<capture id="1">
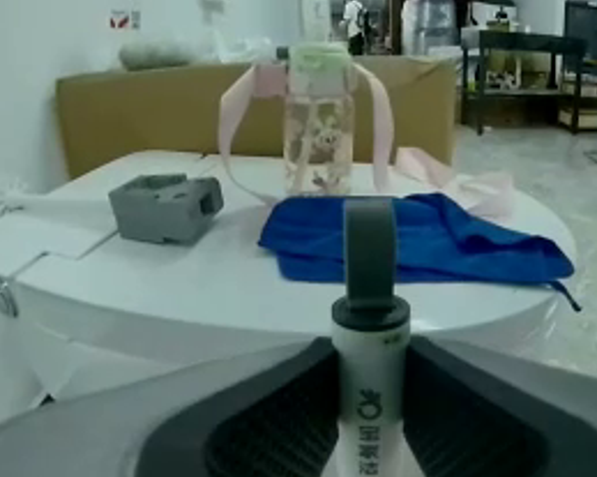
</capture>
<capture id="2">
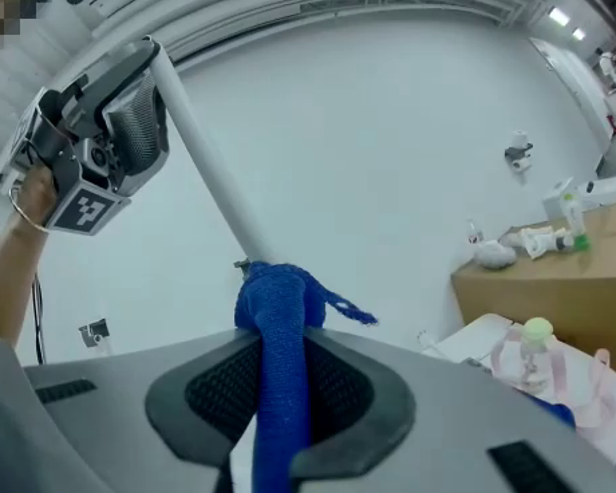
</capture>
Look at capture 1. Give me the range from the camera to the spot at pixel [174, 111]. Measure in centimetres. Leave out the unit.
62.9
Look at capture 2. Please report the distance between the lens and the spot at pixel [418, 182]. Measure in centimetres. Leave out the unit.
95.7
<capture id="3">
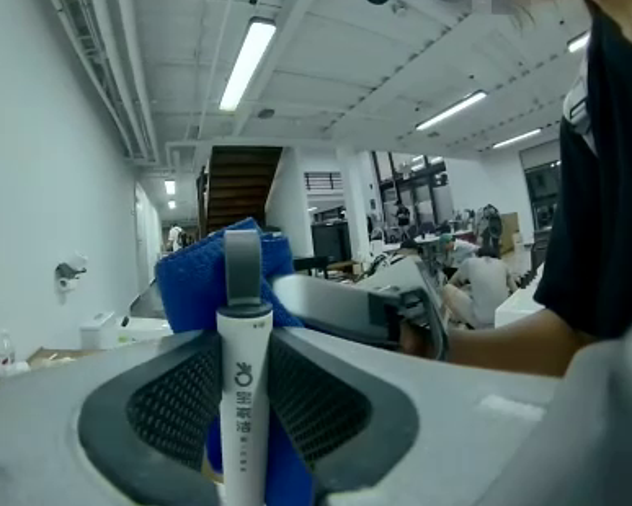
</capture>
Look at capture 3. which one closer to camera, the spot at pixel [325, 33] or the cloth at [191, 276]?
cloth at [191, 276]
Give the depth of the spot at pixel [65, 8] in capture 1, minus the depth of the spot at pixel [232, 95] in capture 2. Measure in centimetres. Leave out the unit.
-36.4
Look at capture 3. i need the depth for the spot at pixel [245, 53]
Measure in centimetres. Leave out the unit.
142.1
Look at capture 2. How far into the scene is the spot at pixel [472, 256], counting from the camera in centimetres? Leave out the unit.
92.2
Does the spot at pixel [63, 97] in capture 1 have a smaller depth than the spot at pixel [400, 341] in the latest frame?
no
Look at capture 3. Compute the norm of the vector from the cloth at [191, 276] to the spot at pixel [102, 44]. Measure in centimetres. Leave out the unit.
216.1
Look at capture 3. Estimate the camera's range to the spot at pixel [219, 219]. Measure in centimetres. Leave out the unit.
405.3
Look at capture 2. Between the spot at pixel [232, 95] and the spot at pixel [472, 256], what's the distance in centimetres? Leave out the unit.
165.3
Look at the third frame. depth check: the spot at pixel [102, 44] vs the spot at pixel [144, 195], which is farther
spot at pixel [144, 195]
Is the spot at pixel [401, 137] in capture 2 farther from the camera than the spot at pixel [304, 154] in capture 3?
no
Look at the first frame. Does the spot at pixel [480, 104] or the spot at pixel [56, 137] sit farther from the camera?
spot at pixel [480, 104]
